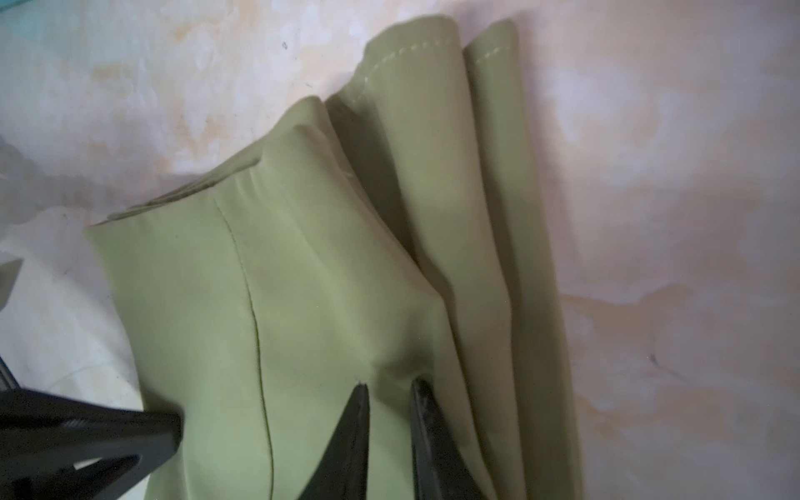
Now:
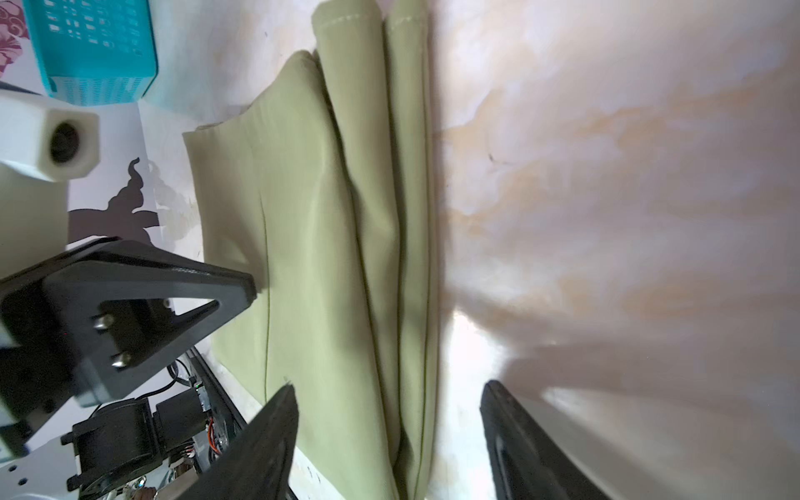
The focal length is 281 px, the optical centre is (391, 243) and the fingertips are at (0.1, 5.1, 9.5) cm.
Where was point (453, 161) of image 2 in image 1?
[589, 340]
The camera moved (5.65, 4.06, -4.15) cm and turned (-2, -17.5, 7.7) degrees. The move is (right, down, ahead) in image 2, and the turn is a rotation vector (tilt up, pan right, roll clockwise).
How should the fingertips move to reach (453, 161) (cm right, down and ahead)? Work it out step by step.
Same point in image 1: (589, 340)
Lens distortion: small
Corrected for the turn = (589, 340) rotated by (2, 17.5, -7.7) degrees = (772, 318)
Disparity in x = 772 - 453 = 319 px
Pixels from centre = 772 - 391 = 381 px
Depth = (focal length · move right - pixels from centre · move ahead) / disparity = (281 · 5.65 - 381 · (-4.15)) / 319 = (1587.65 - (-1581.15)) / 319 = 3168.8 / 319 = 9.9 cm
Right of the camera ≈ 2.2 cm
Down from the camera ≈ -2.7 cm
Offset = (right, down, depth) - fingertips = (2.2, -2.7, 9.9) - (0.1, 5.1, 9.5) = (2.1, -7.8, 0.4) cm
Would the fingertips close on that exact spot? no
